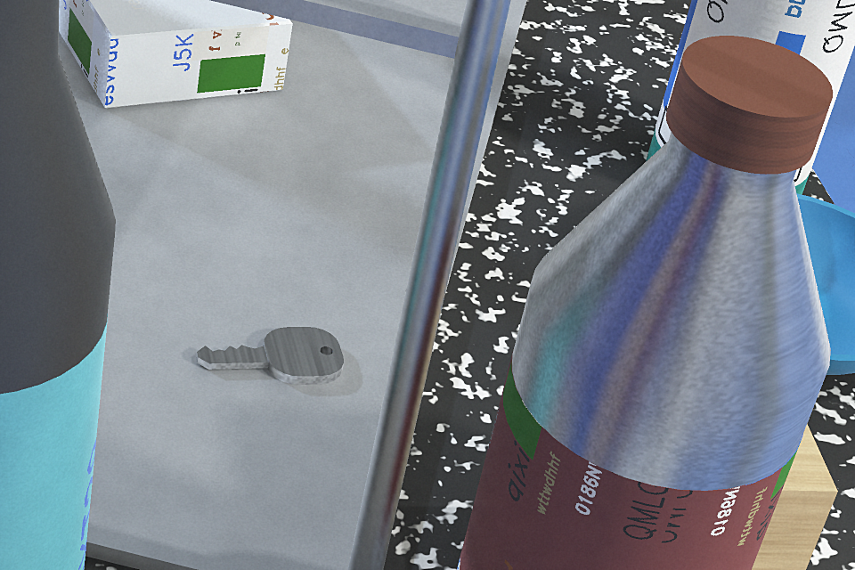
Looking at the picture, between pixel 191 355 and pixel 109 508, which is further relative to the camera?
pixel 191 355

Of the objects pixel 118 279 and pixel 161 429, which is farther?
pixel 118 279

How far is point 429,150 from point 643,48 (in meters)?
0.143

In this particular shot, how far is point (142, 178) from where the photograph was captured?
0.647 m

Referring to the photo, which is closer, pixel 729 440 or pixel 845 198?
pixel 729 440

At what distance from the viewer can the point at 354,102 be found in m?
0.709

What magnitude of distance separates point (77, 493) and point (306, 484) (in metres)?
0.126

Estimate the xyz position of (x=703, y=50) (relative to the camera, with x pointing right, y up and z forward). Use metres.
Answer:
(0.054, 0.046, 0.376)

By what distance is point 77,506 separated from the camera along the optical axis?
426 millimetres

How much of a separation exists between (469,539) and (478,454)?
129mm

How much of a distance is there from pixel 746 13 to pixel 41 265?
0.345 m

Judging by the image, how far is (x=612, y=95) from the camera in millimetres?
757

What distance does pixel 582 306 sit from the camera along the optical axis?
0.388 metres

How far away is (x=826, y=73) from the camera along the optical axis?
665 millimetres

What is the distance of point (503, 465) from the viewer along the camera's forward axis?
419 mm

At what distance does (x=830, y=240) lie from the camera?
67.4 centimetres

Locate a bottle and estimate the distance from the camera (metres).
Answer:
(669, 342), 0.379 metres

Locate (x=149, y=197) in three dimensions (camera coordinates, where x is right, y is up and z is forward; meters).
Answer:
(-0.093, 0.029, 0.639)
